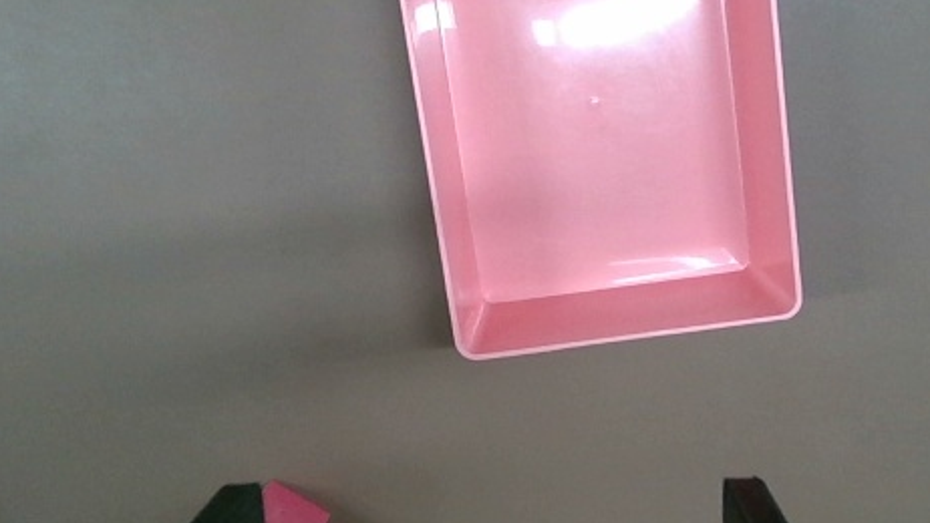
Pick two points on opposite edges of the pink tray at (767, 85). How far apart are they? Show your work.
True size ≈ 24.3 cm
Edges: (421, 124), (782, 72)
Size in the image = √((782 - 421)² + (124 - 72)²) = 365 px
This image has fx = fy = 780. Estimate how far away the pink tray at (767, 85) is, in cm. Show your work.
Depth = focal length × true size / size in the image = 780 × 24.3 / 365 = 51.9 cm
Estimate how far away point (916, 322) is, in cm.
63.3
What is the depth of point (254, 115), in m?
0.61
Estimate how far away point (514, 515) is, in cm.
66.7
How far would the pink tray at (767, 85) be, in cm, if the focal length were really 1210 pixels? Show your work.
Depth = focal length × true size / size in the image = 1210 × 24.3 / 365 = 80.6 cm
